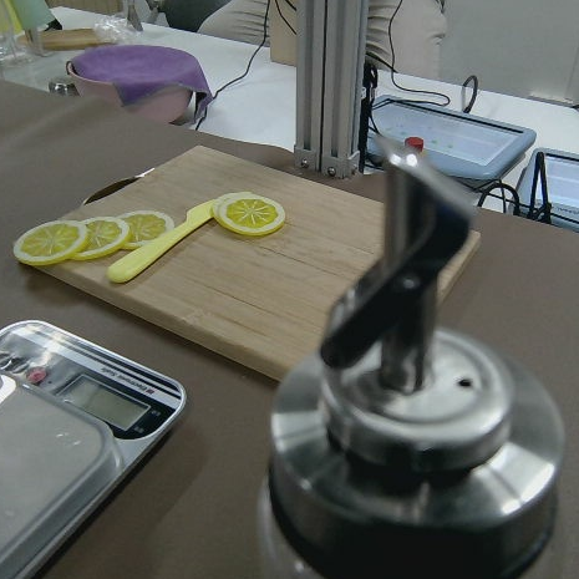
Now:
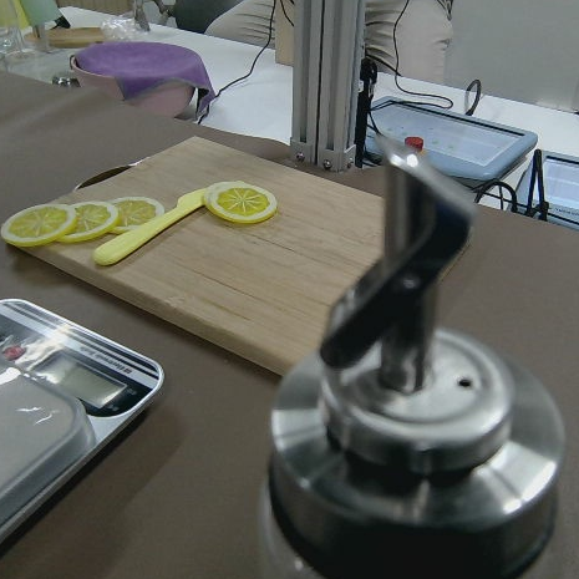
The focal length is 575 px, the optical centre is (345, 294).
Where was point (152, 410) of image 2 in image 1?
[176, 430]
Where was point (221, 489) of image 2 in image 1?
[247, 507]
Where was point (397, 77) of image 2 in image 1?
[394, 74]
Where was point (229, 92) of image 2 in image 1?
[226, 93]
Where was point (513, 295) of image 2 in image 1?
[522, 302]
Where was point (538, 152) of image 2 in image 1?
[540, 152]
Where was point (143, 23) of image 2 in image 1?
[136, 23]
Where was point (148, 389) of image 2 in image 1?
[172, 409]
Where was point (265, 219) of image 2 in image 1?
[275, 231]
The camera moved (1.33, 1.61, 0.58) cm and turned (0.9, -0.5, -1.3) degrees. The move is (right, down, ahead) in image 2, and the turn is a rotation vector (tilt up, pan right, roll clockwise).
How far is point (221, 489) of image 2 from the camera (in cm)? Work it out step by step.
In image 1: (247, 507)
Lens distortion: small
Without the rotation = (247, 507) rotated by (-0.9, 0.5, 1.3) degrees = (247, 515)
Disparity in x = 247 - 221 = 26 px
Pixels from centre = 247 - 345 = -98 px
Depth = (focal length * move right - pixels from centre * move ahead) / disparity = (575 * 1.33 - (-98) * 0.58) / 26 = (764.75 - (-56.84)) / 26 = 821.59 / 26 = 31.6 cm
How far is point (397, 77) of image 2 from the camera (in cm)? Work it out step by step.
In image 1: (394, 74)
Lens distortion: small
Without the rotation = (394, 74) rotated by (-0.9, 0.5, 1.3) degrees = (404, 85)
Disparity in y = 85 - 77 = 8 px, too small to triangulate
Depth by eye: about 123.8 cm
